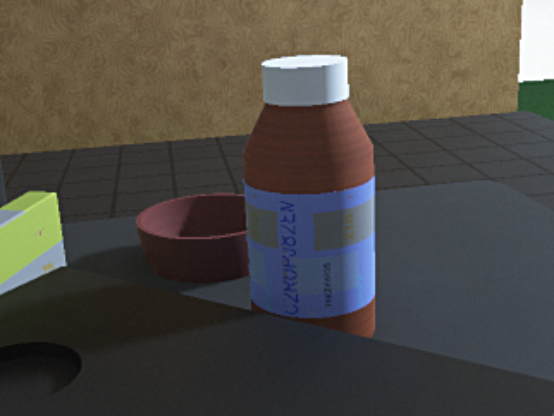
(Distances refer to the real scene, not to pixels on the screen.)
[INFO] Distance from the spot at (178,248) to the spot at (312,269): 9.0 centimeters
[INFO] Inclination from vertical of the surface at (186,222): 13 deg
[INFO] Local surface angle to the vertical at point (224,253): 10 deg
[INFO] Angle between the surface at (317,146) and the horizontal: 62 deg
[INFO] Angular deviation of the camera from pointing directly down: 72 deg
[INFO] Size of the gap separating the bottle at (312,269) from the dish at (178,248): 3.2 centimeters
